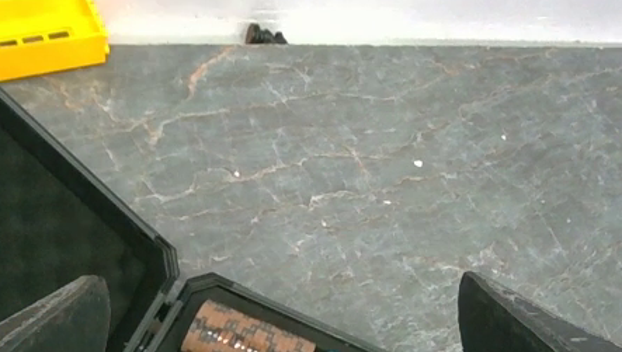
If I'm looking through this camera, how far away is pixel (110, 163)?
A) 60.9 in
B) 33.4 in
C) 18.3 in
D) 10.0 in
C)
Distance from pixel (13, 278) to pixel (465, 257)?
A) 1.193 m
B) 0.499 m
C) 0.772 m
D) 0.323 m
D)
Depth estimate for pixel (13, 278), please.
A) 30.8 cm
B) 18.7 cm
A)
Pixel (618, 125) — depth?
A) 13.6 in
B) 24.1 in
B)
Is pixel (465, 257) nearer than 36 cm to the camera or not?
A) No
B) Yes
A)
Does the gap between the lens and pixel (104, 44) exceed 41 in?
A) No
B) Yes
A)
